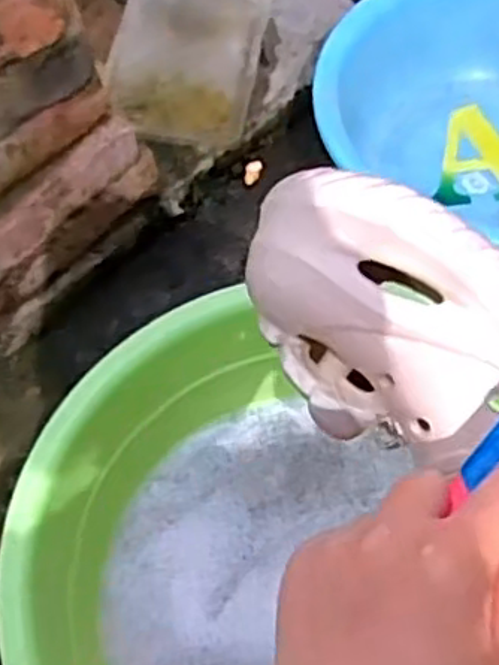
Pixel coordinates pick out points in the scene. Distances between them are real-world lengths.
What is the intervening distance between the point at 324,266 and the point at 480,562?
0.410 feet

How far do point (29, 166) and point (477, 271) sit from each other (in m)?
0.56

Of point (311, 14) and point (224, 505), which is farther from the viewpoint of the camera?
point (311, 14)

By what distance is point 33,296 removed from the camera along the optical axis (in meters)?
0.87

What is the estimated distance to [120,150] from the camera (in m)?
0.85

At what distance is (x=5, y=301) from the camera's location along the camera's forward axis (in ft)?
2.76

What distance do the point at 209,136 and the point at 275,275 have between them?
650 millimetres

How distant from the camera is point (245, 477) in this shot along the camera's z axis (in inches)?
30.26

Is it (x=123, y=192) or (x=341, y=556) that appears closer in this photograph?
(x=341, y=556)

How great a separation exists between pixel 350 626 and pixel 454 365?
107 millimetres

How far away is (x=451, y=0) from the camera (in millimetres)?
996

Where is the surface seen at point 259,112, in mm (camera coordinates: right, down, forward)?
(10, -239, 1003)

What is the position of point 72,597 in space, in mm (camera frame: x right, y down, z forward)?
(-135, 202, 663)

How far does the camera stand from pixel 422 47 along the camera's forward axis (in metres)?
1.05

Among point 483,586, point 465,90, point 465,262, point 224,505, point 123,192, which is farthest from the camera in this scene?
point 465,90

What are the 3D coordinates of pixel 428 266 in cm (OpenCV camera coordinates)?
(6.5, -2.3, 33.0)

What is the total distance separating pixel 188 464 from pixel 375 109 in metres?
0.53

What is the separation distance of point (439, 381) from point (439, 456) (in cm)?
2.9

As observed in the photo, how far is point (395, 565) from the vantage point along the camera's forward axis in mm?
268

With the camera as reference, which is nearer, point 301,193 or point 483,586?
point 483,586

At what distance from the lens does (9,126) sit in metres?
0.76

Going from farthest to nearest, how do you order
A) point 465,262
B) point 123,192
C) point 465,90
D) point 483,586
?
1. point 465,90
2. point 123,192
3. point 465,262
4. point 483,586

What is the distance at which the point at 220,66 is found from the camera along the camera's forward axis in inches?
40.32
